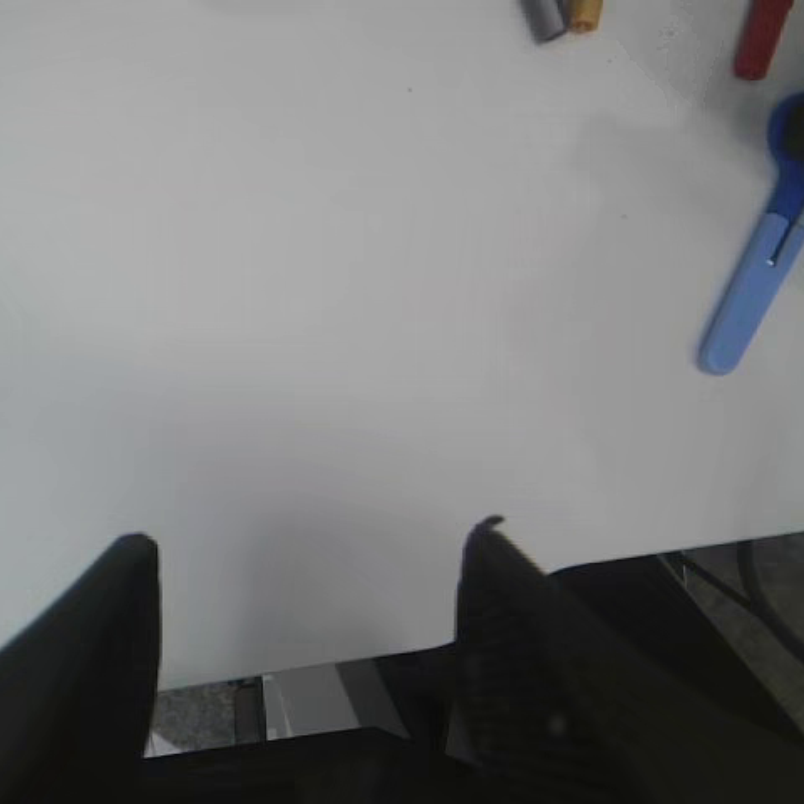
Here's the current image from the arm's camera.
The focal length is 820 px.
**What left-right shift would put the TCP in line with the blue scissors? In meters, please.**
right by 0.203

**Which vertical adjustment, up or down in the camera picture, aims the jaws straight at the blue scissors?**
up

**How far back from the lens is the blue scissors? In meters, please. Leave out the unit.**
0.340

